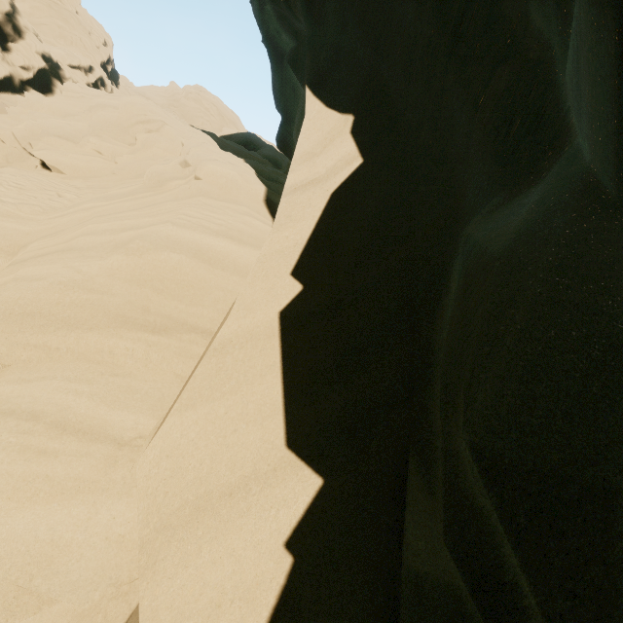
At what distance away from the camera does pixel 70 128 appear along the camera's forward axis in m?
12.2

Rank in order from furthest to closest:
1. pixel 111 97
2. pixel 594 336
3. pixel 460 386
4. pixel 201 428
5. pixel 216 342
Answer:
1. pixel 111 97
2. pixel 216 342
3. pixel 201 428
4. pixel 460 386
5. pixel 594 336

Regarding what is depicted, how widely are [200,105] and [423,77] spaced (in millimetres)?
81087

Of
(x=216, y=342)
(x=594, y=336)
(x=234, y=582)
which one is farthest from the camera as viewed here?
(x=216, y=342)

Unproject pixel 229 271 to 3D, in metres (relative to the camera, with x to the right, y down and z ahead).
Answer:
(-1.55, -0.76, 5.88)

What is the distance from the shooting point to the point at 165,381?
171 inches

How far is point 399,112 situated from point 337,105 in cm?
108

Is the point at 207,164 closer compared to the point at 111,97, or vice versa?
the point at 207,164

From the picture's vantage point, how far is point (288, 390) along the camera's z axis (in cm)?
277

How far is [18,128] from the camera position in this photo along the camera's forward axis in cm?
1162

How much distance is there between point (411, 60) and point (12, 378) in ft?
19.2

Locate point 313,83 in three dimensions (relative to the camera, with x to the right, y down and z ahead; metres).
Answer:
(0.04, -3.64, 4.97)

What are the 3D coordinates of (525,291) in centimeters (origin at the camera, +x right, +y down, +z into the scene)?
(85, -8, 124)

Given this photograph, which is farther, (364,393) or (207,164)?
(207,164)

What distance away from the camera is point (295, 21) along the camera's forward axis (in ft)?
20.8

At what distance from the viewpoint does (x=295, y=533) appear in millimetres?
2254

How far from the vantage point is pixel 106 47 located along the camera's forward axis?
54.3 m

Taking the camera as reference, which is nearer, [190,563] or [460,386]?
[460,386]

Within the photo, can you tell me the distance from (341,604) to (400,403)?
1.35m

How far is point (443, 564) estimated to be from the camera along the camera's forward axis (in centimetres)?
183

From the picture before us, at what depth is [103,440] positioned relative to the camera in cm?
343

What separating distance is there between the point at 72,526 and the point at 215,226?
17.3 feet

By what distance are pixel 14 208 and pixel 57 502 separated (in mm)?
7956
